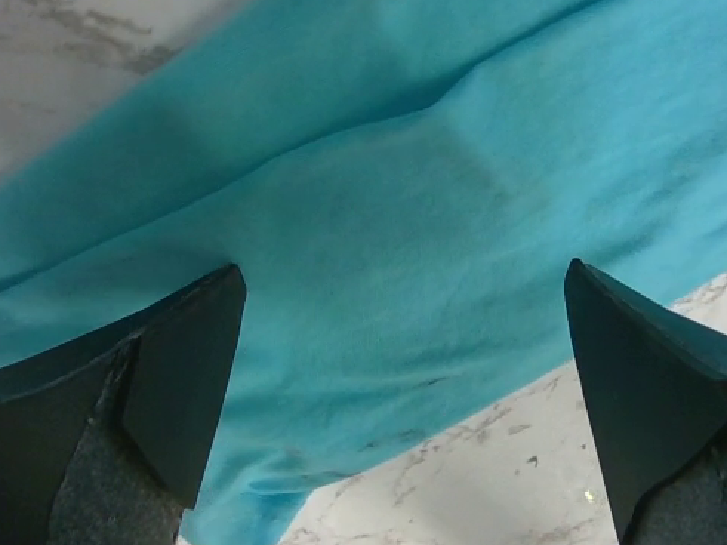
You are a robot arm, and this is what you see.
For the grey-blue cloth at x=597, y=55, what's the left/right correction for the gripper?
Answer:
48 millimetres right.
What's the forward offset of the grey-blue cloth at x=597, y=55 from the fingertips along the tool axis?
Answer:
I'd say 37 millimetres.
